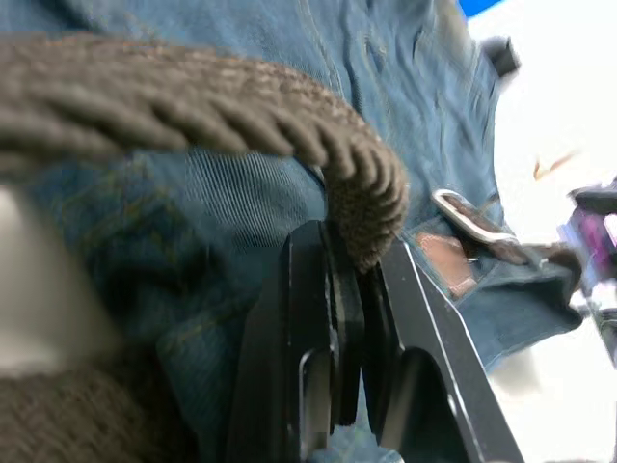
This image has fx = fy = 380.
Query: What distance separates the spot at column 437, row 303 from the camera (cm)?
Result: 6.5 cm.
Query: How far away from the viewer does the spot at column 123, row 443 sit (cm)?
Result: 6.7 cm.
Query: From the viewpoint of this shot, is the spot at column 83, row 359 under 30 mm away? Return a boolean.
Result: False
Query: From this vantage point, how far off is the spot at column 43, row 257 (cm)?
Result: 7.5 cm.
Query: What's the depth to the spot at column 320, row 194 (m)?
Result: 0.124 m.
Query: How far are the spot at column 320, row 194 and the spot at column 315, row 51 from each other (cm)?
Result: 8.8 cm.
